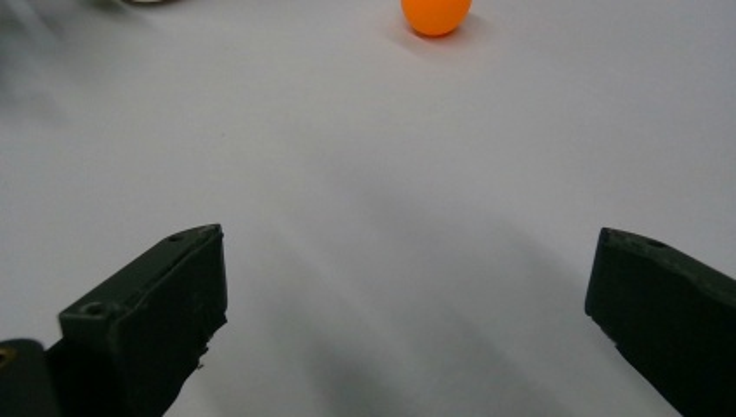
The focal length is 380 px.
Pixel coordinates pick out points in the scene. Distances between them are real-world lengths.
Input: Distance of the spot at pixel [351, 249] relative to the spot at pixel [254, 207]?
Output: 4.7 centimeters
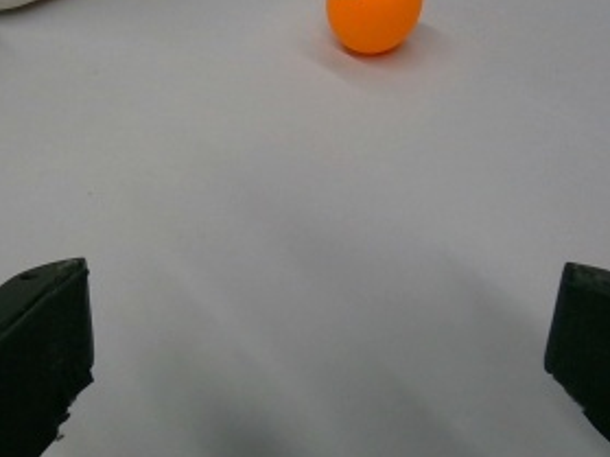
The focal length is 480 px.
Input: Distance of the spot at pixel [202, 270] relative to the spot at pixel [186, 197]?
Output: 3.2 centimeters
